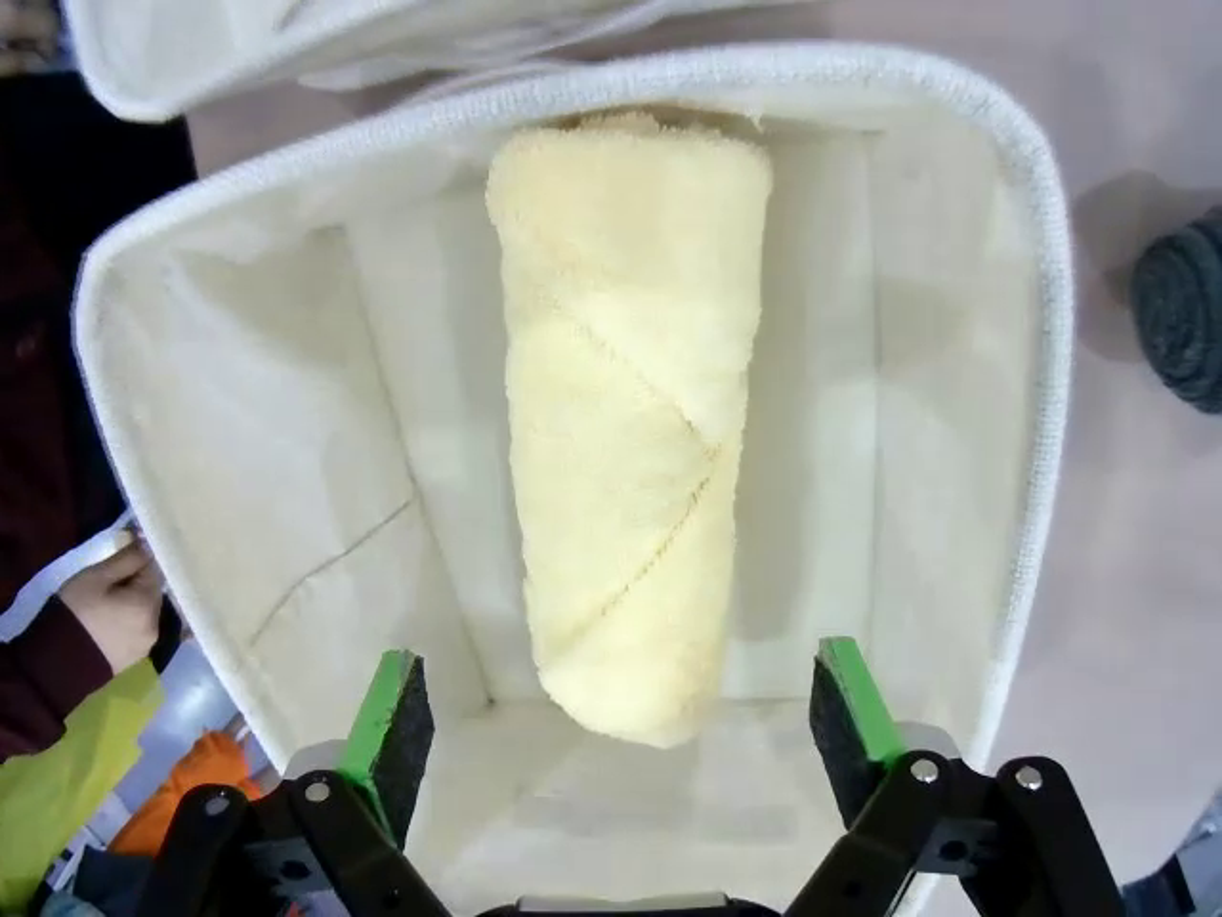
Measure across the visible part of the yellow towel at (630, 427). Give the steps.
Physical size ≈ 7.1 cm
Edge pixels: (509, 417), (743, 438)
Size in pixels = sqrt((743 - 509)^2 + (438 - 417)^2) = 235 px
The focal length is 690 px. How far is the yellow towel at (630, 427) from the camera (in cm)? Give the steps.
Depth = focal length * physical size / size in pixels = 690 * 7.1 / 235 = 20.8 cm
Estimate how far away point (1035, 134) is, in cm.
8.9
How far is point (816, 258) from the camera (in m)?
0.232
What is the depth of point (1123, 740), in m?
0.319
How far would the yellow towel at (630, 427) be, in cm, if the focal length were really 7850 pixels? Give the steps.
Depth = focal length * physical size / size in pixels = 7850 * 7.1 / 235 = 237.2 cm
